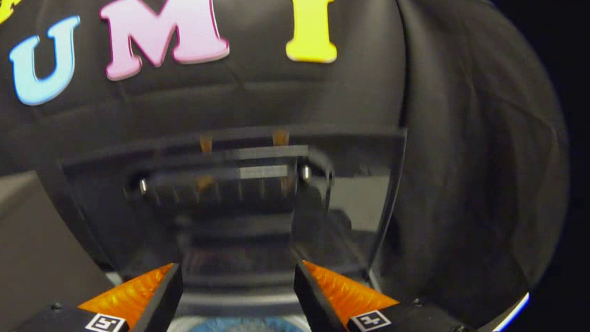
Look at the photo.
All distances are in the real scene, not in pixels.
As the crow flies, the spot at pixel (369, 117) to the spot at pixel (315, 51) is thirty centimetres.
The camera's distance to the spot at pixel (422, 176) comes out to seventy-four centimetres.
From the lens, the spot at pixel (315, 51) is about sixty-one centimetres away.
The vector from the spot at pixel (60, 225) to the spot at pixel (66, 136) has a length of fifty-three centimetres.
Of the spot at pixel (66, 136) and the spot at pixel (384, 68), nearest the camera position is the spot at pixel (66, 136).
Checking the spot at pixel (293, 40) against the spot at pixel (60, 225), the farther from the camera turns out to be the spot at pixel (293, 40).
